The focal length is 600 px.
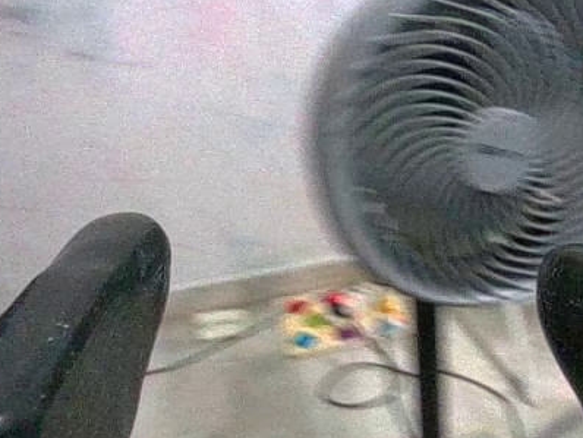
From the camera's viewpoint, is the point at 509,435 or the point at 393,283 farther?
the point at 509,435

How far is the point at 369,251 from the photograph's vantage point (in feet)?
1.48

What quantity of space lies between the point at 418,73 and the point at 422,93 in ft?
0.04

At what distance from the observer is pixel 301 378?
45.43 inches

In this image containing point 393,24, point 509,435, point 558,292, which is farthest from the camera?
point 509,435

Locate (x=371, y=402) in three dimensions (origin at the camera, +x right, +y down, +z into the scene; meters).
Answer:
(0.146, 0.337, 1.083)

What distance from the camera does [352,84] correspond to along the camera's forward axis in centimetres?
41.3

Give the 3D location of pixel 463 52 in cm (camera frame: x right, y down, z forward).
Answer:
(12.3, -11.9, 41.9)

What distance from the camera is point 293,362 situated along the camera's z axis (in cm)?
119.2

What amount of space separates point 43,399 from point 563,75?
0.46 meters

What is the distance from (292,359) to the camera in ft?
3.94

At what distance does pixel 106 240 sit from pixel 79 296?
0.049 ft

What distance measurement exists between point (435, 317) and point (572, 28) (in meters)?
0.33

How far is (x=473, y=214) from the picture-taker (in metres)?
0.46

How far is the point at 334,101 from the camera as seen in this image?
423 mm

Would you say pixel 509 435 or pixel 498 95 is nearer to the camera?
pixel 498 95

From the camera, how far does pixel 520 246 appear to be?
18.45 inches

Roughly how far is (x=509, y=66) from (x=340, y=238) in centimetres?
17.9

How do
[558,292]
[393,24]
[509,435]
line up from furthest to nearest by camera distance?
[509,435]
[393,24]
[558,292]

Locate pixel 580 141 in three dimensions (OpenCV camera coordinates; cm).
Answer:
(22.6, -6.1, 45.3)

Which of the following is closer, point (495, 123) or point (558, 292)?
point (558, 292)

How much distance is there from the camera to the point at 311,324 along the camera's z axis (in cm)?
128.4
